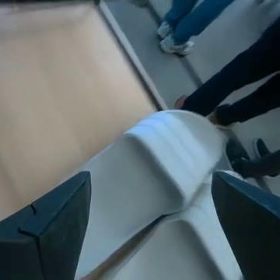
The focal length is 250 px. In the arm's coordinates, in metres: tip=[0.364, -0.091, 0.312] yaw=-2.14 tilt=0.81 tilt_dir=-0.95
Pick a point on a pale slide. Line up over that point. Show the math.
Pale slide: at (158, 179)
Where the gripper would land: (81, 215)
Error right in the picture ≈ 0.072 m
Error up in the picture ≈ 0.038 m
Picture right, in the arm's axes = (cos(yaw), sin(yaw)) = (cos(-2.14), sin(-2.14)) = (-0.539, -0.842)
Picture up, in the arm's axes = (-sin(yaw), cos(yaw)) = (0.842, -0.539)
Move = error right * picture right + error up * picture up = 0.072 * (-0.539, -0.842) + 0.038 * (0.842, -0.539) = (-0.007, -0.081) m
New position = tip + move = (0.364, -0.091) + (-0.007, -0.081) = (0.357, -0.172) m
Distance to move = sqrt((-0.007)^2 + (-0.081)^2) = 0.081 m
Already lined up (within 0.02 m)? 0.081 >= 0.02, so no
